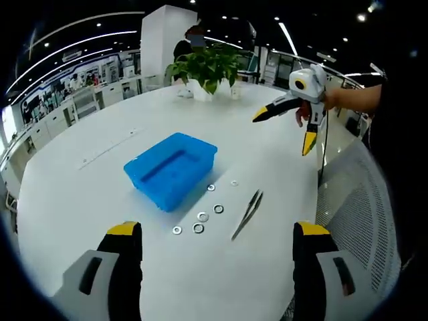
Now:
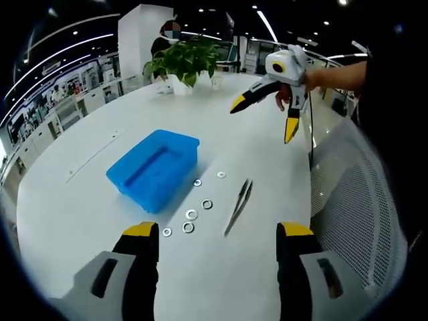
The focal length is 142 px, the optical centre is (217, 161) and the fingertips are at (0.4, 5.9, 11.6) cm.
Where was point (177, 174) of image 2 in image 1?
[193, 177]
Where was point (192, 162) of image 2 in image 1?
[208, 168]
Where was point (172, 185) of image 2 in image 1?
[187, 187]
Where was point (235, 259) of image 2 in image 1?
[240, 262]
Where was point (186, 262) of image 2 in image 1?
[192, 261]
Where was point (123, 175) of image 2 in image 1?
[140, 171]
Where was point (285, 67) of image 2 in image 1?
[307, 84]
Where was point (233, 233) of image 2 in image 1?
[240, 238]
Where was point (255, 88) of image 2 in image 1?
[277, 102]
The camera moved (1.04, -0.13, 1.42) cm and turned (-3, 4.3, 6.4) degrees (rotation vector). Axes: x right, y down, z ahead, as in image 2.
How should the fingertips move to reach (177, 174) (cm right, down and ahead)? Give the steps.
In image 1: (193, 177)
Lens distortion: small
With the camera's turn undone = (193, 177) rotated by (3, -4.3, -6.4) degrees = (184, 173)
Disparity in x = 184 - 177 = 7 px, too small to triangulate
Depth by eye ~ 24.5 cm
Right of the camera ~ -7.1 cm
Down from the camera ~ 2.3 cm
From the fingertips = (right, down, depth) - fingertips = (-7.1, 2.3, 24.5) - (0.4, 5.9, 11.6) = (-7.5, -3.6, 12.9) cm
Is that point where the fingertips would close? no
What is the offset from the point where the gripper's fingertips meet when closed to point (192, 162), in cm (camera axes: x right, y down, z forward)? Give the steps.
In image 1: (208, 168)
Lens distortion: small
With the camera's turn undone = (208, 168) rotated by (3, -4.3, -6.4) degrees = (198, 162)
Disparity in x = 198 - 192 = 6 px, too small to triangulate
Depth by eye ~ 29.5 cm
Right of the camera ~ -5.1 cm
Down from the camera ~ 0.4 cm
From the fingertips = (right, down, depth) - fingertips = (-5.1, 0.4, 29.5) - (0.4, 5.9, 11.6) = (-5.5, -5.5, 17.9) cm
Is that point where the fingertips would close? no
